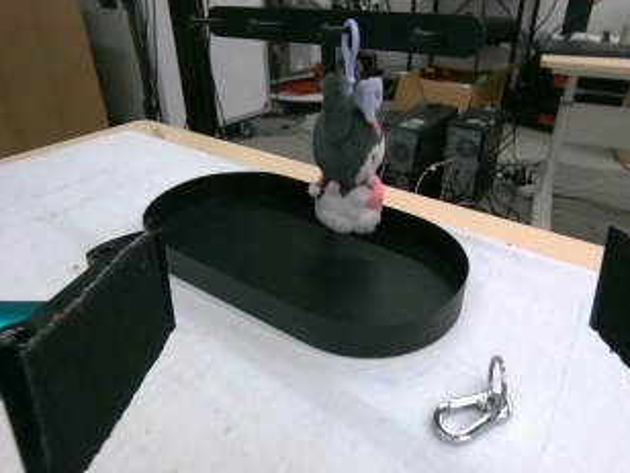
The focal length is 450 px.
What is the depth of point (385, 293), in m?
0.347
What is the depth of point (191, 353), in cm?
29.6
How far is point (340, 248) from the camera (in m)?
0.402
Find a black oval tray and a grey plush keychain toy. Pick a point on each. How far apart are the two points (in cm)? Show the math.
Black oval tray: at (358, 293), depth ≈ 34.7 cm
Grey plush keychain toy: at (346, 191), depth ≈ 35.4 cm
Difference across the image ≈ 8.1 cm
Depth difference = 35.4 - 34.7 = 0.7 cm
Total distance = √(difference across the image² + depth difference²) = √(8.1² + 0.7²) = 8.1 cm
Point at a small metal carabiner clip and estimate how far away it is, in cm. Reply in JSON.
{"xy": [491, 402], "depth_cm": 25.5}
